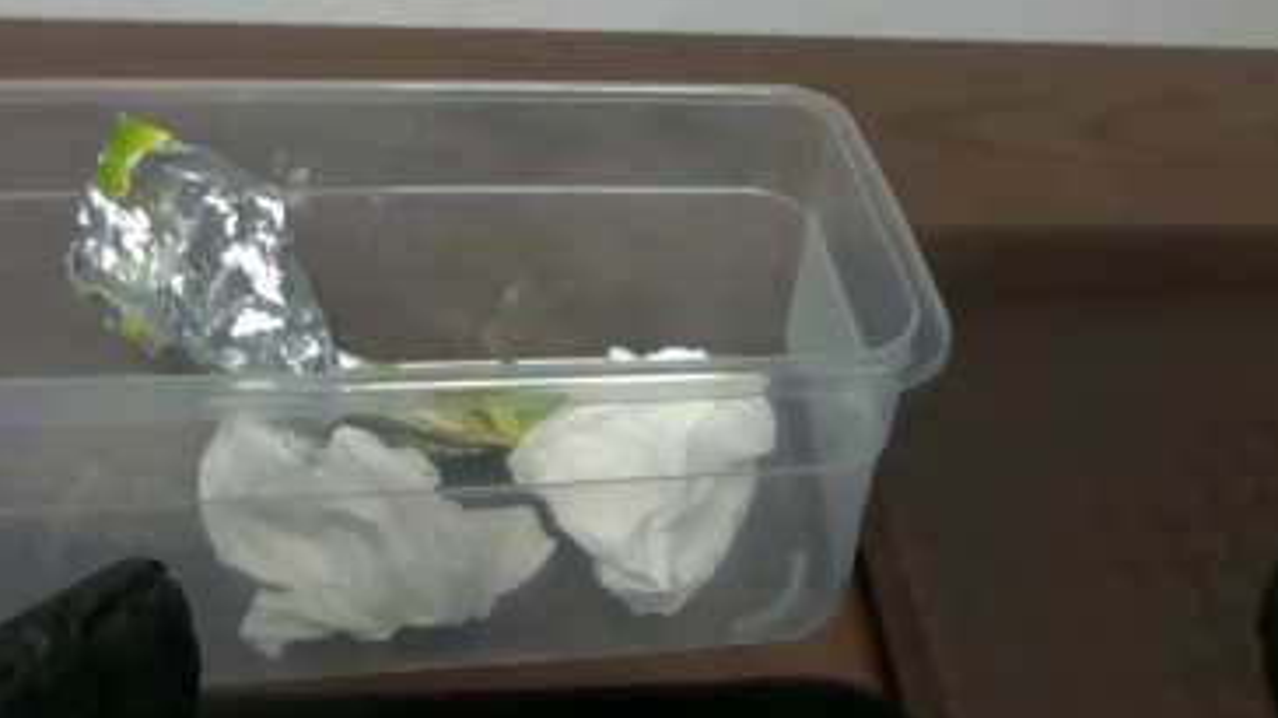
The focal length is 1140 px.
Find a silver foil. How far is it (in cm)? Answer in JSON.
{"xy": [180, 250], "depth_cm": 28.5}
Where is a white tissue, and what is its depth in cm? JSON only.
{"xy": [656, 457], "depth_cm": 24.2}
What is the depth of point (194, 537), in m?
0.242
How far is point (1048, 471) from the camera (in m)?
0.348
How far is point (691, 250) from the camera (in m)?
0.358
